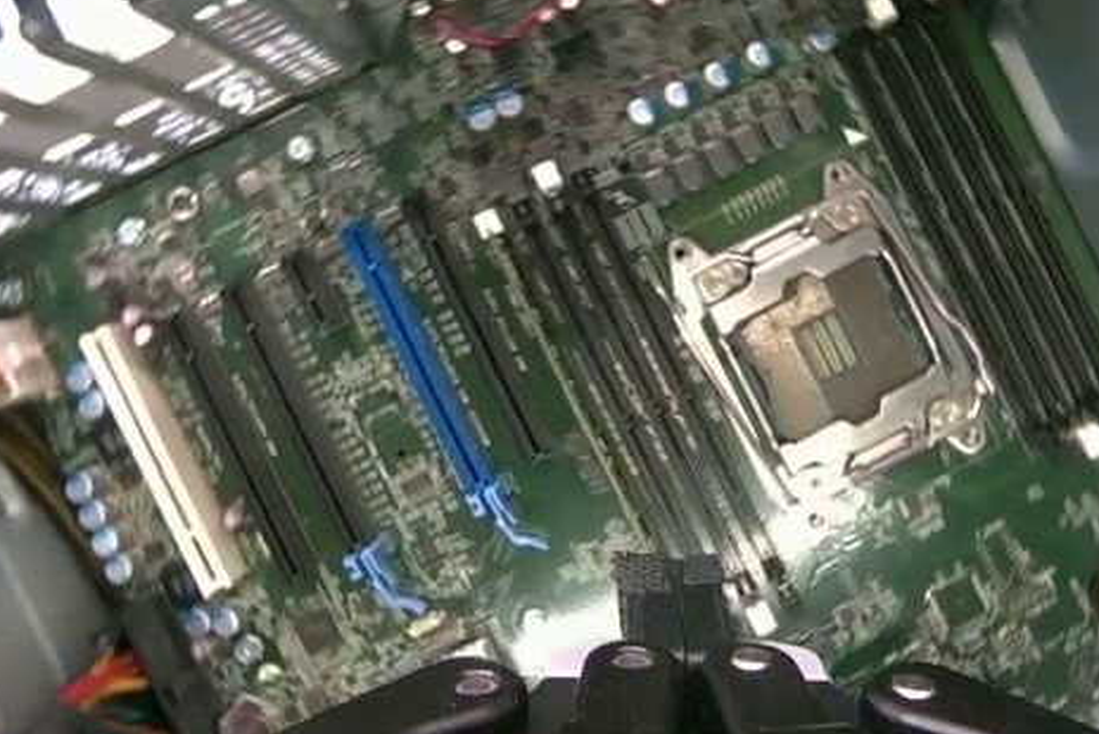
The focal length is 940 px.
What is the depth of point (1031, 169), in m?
0.302
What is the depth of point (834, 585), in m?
0.295
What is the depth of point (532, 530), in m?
0.291
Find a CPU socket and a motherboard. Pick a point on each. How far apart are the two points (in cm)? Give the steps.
CPU socket: at (841, 359), depth ≈ 29.7 cm
Motherboard: at (703, 262), depth ≈ 29.4 cm
Gap in the image plane ≈ 5.4 cm
Depth gap = 29.7 − 29.4 = 0.3 cm
Total distance = √(gap in the image plane² + depth gap²) = √(5.4² + 0.3²) = 5.4 cm
